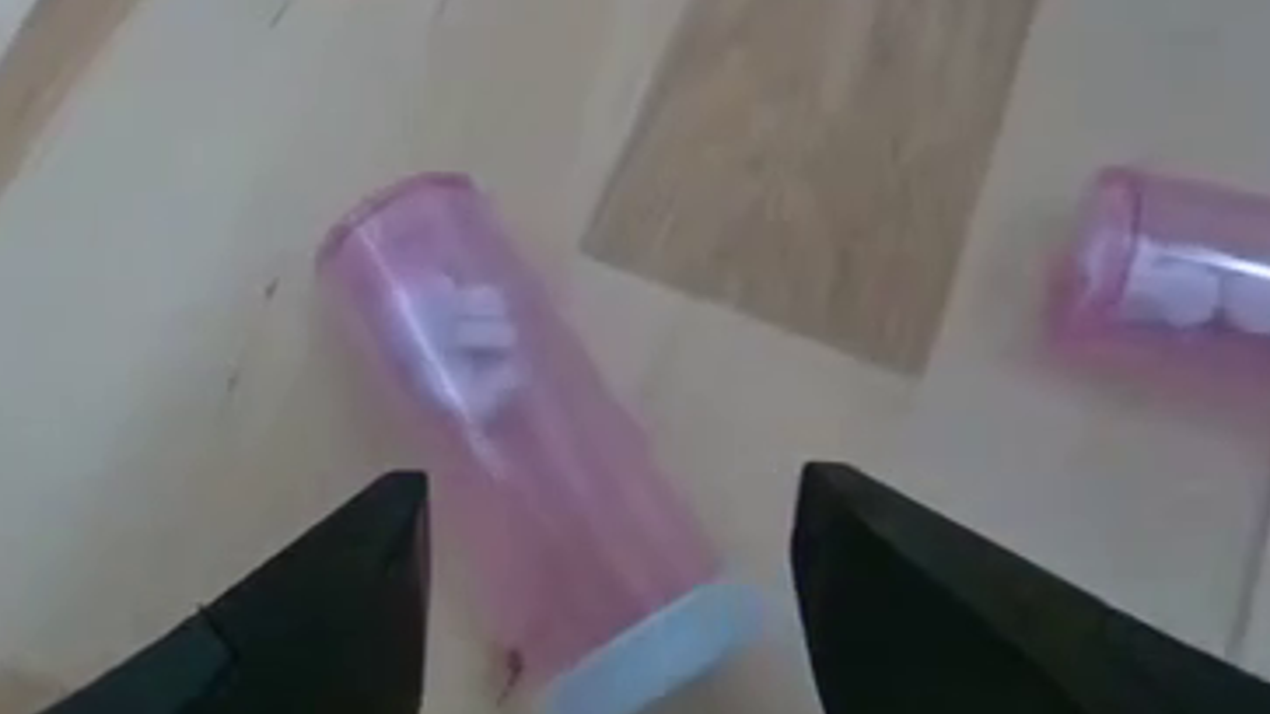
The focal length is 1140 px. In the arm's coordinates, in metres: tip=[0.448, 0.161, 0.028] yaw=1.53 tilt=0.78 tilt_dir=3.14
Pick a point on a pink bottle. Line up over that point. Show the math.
Pink bottle: at (523, 456)
Spot straight below the gripper: (613, 567)
Gap right in the picture ≈ -0.010 m
Gap up in the picture ≈ 0.014 m
Picture right, in the arm's axes = (cos(yaw), sin(yaw)) = (cos(1.53), sin(1.53)) = (0.041, 0.999)
Picture up, in the arm's axes = (-sin(yaw), cos(yaw)) = (-0.999, 0.041)
Move = gap right * picture right + gap up * picture up = -0.010 * (0.041, 0.999) + 0.014 * (-0.999, 0.041) = (-0.014, -0.009) m
Target = tip + move = (0.448, 0.161) + (-0.014, -0.009) = (0.434, 0.152) m
Length of the move = sqrt((-0.014)^2 + (-0.009)^2) = 0.017 m
Lined up before moving (within 0.02 m)? 0.017 < 0.02, so yes
